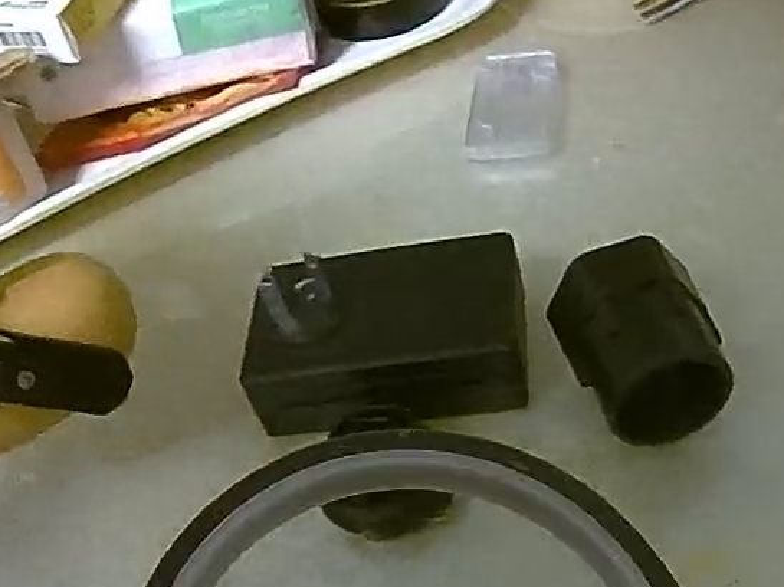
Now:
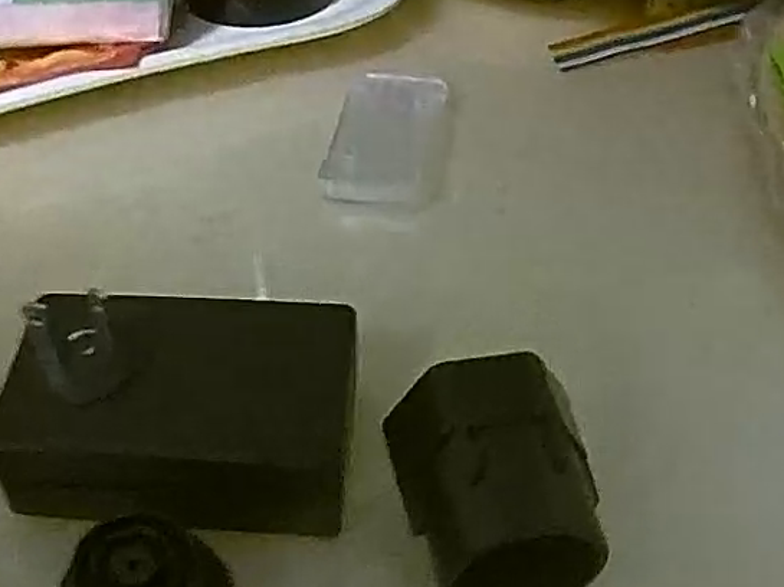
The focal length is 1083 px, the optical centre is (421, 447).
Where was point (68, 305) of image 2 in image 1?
[288, 271]
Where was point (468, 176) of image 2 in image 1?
[585, 123]
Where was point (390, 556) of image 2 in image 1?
[573, 412]
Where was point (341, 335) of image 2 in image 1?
[504, 255]
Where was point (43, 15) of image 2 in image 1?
[208, 60]
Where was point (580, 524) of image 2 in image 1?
[702, 353]
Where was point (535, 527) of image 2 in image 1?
[664, 359]
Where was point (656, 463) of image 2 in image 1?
[769, 314]
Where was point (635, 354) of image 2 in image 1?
[741, 235]
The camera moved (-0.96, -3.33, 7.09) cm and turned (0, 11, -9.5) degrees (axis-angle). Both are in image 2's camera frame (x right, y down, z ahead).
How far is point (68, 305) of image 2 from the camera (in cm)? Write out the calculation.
Match in image 1: (288, 271)
Lens distortion: too large to triangulate
Depth by eye ≈ 25.0 cm
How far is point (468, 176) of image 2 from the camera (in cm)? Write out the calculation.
Match in image 1: (585, 123)
Lens distortion: too large to triangulate
Depth by eye ≈ 35.1 cm
